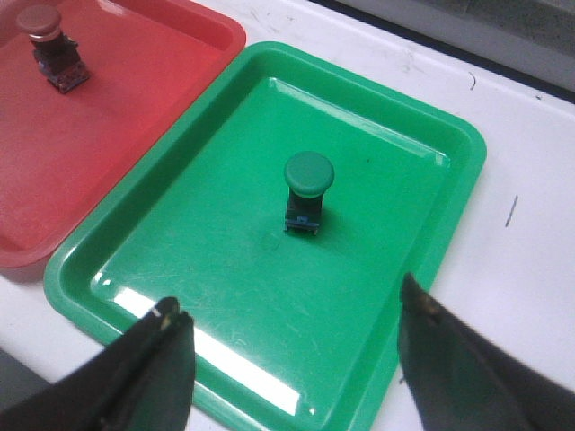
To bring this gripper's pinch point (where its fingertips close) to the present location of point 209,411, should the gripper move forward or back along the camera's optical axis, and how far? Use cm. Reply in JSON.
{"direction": "forward", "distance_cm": 17.0}

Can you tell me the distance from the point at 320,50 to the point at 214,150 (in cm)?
18.0

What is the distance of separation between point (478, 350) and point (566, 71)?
1.596 feet

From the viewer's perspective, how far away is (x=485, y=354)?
0.08 metres

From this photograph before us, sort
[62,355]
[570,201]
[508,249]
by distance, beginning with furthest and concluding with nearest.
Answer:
[570,201] > [508,249] > [62,355]

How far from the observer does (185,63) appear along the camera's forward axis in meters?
0.48

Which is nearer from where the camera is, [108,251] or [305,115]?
[108,251]

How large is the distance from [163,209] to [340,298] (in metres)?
0.17

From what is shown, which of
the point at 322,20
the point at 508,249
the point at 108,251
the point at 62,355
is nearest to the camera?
the point at 62,355

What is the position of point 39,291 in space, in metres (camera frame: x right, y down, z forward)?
(-0.191, 0.067, 0.347)

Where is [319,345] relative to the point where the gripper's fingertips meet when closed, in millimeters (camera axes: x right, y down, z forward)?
(23, 74, 219)

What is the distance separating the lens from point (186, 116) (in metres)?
0.41

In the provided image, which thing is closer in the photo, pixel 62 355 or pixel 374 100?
pixel 62 355

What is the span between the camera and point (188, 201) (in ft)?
1.30

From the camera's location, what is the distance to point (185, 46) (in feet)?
1.61

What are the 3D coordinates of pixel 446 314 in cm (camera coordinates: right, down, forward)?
(3.5, 2.3, 9.5)

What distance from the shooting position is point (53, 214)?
1.256 ft

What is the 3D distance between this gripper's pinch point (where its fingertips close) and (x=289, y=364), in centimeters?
22.8

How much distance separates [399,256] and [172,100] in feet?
0.89

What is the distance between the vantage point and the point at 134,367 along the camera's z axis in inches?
3.13

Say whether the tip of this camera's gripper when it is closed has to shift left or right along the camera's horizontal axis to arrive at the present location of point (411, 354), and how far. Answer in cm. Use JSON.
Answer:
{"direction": "right", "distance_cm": 2.7}

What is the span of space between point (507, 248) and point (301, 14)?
348 mm

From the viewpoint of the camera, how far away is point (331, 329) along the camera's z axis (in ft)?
1.12

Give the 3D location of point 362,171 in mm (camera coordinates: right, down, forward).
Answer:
(74, -32, 420)

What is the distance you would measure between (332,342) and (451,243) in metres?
0.14

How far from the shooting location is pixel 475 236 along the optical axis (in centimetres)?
39.1

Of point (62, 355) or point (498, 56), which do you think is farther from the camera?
point (498, 56)
